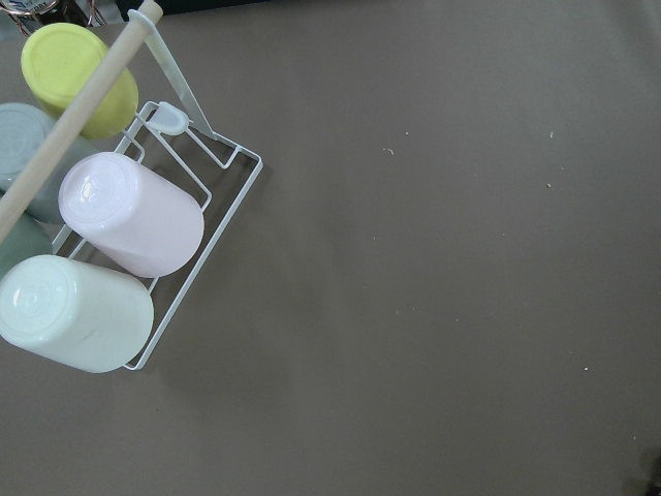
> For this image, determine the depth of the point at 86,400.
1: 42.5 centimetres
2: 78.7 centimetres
1
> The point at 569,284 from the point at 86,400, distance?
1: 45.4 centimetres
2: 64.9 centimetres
1
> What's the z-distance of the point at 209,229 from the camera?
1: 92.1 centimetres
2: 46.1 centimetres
2
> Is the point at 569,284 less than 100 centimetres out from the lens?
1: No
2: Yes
2
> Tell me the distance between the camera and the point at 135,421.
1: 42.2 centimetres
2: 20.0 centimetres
1
